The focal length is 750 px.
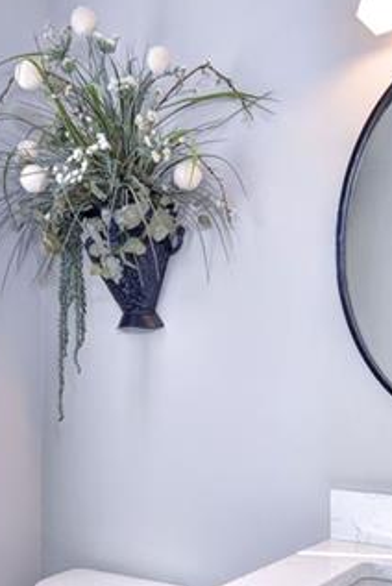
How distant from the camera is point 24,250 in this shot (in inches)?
83.3

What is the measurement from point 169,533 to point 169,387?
14.7 inches

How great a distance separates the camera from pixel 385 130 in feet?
5.33

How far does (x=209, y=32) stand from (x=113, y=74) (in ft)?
1.00

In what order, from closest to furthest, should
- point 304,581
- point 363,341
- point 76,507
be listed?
1. point 304,581
2. point 363,341
3. point 76,507

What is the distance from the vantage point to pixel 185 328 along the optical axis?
1891 mm

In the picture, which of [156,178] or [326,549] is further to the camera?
[156,178]

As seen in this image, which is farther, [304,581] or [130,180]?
[130,180]

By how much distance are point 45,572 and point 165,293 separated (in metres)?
0.90

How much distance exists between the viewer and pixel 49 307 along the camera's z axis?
2.18m

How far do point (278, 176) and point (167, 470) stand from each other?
0.78 m

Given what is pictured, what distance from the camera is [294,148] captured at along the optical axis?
5.77 feet

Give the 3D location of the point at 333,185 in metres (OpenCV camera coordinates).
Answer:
(0.30, -0.23, 1.69)

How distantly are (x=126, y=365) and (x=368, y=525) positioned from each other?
770mm

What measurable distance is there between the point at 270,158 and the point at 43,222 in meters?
0.59

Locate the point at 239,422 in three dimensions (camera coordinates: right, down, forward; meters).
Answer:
(0.10, 0.31, 1.77)

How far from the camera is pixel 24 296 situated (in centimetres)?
213

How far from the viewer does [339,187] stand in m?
1.69

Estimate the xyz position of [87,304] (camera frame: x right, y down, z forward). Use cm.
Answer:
(-30, 4, 207)

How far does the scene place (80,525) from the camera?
6.68 ft

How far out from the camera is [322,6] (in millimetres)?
1752

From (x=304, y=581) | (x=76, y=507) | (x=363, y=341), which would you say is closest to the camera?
(x=304, y=581)

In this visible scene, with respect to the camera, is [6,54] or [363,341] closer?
[363,341]
